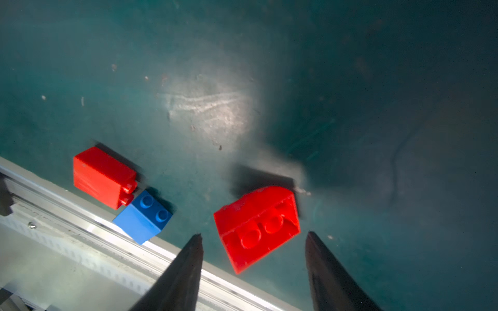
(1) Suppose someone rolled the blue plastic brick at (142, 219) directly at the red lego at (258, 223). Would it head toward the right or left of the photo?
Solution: Right
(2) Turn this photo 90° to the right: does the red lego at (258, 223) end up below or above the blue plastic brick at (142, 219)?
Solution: Below
